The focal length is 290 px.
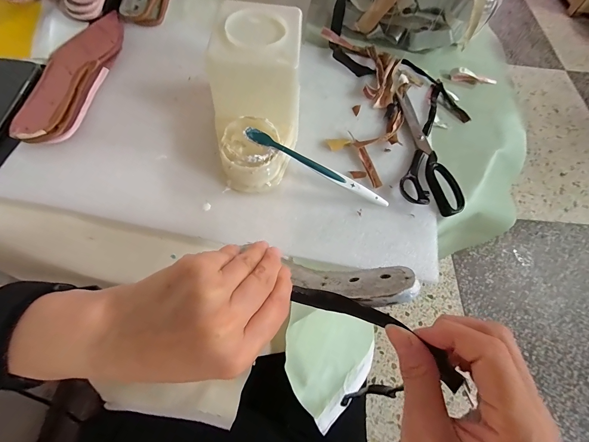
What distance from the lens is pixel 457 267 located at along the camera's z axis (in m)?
1.116

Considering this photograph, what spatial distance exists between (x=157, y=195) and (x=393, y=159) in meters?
0.306

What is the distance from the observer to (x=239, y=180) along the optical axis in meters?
0.338

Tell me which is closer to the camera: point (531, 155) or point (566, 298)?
point (566, 298)

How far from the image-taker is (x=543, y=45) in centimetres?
181.0

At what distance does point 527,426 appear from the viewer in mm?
123

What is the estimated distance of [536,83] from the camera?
163.8 cm

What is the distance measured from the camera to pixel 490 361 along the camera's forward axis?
5.39 inches

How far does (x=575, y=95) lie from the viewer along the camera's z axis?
161.1 centimetres

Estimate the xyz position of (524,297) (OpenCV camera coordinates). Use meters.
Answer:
(0.857, 0.285, 1.081)

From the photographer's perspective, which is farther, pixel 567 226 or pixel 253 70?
pixel 567 226

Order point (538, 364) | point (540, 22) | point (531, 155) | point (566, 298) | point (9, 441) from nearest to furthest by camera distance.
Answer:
point (9, 441)
point (538, 364)
point (566, 298)
point (531, 155)
point (540, 22)

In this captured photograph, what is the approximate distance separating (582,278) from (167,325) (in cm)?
154.6

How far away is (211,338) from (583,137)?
6.836 feet

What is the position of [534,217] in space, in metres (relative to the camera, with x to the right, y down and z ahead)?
(1.037, -0.017, 1.250)

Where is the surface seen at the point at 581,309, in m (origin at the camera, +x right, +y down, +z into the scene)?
(1.064, 0.327, 1.072)

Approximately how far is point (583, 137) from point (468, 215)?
1700 mm

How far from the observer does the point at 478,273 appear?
1.111 metres

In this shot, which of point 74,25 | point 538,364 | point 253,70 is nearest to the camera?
point 253,70

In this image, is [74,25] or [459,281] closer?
[74,25]

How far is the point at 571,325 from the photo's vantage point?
1047 millimetres

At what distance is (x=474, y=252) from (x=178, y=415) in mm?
1180

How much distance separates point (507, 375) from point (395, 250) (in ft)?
0.682
